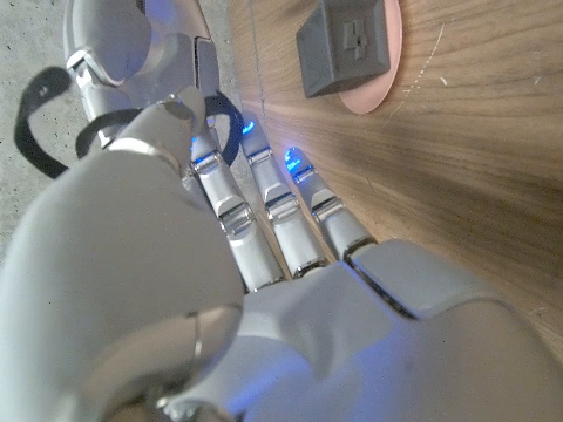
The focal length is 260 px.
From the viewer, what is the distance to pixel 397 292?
0.069 m

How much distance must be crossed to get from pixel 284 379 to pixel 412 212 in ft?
0.734

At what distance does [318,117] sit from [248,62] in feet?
1.167

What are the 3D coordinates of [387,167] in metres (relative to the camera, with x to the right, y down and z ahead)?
(0.100, -0.038, 0.259)

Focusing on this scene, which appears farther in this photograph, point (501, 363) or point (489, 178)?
point (489, 178)

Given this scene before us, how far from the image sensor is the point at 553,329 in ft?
0.528

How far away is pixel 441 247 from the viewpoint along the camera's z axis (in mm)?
220

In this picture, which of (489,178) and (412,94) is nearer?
(489,178)

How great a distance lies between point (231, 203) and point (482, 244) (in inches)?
6.85

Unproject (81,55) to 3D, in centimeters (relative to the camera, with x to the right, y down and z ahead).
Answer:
(-11.1, -7.9, 13.9)

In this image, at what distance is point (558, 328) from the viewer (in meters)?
0.158

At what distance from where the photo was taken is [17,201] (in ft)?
2.227

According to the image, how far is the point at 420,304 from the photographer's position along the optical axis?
0.211 ft

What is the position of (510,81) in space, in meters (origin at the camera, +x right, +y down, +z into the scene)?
(0.125, -0.065, 0.155)

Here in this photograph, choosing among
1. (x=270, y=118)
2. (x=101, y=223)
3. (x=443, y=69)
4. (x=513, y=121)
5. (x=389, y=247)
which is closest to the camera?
(x=101, y=223)

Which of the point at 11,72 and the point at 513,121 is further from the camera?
the point at 11,72

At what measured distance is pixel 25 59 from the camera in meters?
0.609

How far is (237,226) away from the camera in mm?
123

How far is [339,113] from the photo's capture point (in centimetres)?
31.6

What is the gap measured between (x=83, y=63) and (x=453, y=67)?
22.6cm

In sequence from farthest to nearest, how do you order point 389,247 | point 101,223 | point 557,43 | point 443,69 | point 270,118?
point 270,118
point 443,69
point 557,43
point 389,247
point 101,223

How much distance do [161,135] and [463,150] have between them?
19.2 cm

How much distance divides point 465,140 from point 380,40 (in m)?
0.101
